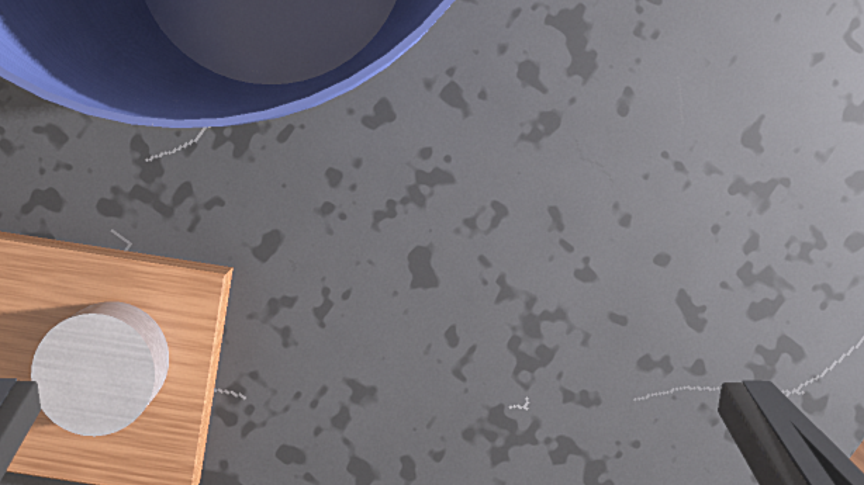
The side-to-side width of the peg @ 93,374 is 2.9 centimeters.
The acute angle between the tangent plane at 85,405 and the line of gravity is 90°.
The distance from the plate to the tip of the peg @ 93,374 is 1.6 centimeters.
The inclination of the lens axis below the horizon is 82°.
